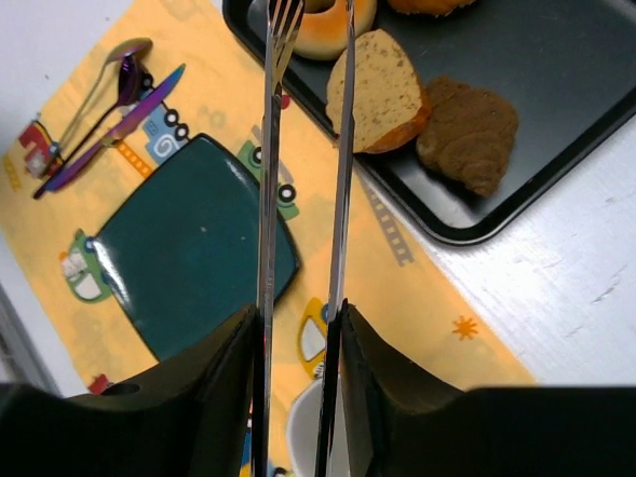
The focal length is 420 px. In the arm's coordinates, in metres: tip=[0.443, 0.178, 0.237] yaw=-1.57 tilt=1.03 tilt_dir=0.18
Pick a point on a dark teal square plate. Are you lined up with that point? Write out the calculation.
Dark teal square plate: at (177, 250)
Spot straight below the gripper: (385, 313)
Offset right in the image ~ -0.200 m
Offset up in the image ~ 0.059 m
Image right, in the arm's axes = (cos(yaw), sin(yaw)) = (cos(-1.57), sin(-1.57)) = (0.001, -1.000)
Image up, in the arm's axes = (-sin(yaw), cos(yaw)) = (1.000, 0.001)
Move = offset right * image right + offset up * image up = -0.200 * (0.001, -1.000) + 0.059 * (1.000, 0.001) = (0.059, 0.200) m
New position = tip + move = (0.443, 0.178) + (0.059, 0.200) = (0.502, 0.378) m
Length of the move = sqrt(0.059**2 + 0.200**2) = 0.209 m
Lined up (within 0.02 m)? 0.209 >= 0.02, so no
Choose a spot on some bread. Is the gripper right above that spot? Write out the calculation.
Bread: at (390, 103)
Spot straight below the gripper: (385, 313)
Offset right in the image ~ 0.014 m
Offset up in the image ~ 0.154 m
Image right, in the arm's axes = (cos(yaw), sin(yaw)) = (cos(-1.57), sin(-1.57)) = (0.001, -1.000)
Image up, in the arm's axes = (-sin(yaw), cos(yaw)) = (1.000, 0.001)
Move = offset right * image right + offset up * image up = 0.014 * (0.001, -1.000) + 0.154 * (1.000, 0.001) = (0.154, -0.014) m
New position = tip + move = (0.443, 0.178) + (0.154, -0.014) = (0.597, 0.164) m
Length of the move = sqrt(0.154**2 + (-0.014)**2) = 0.155 m
Lined up (within 0.02 m)? 0.155 >= 0.02, so no
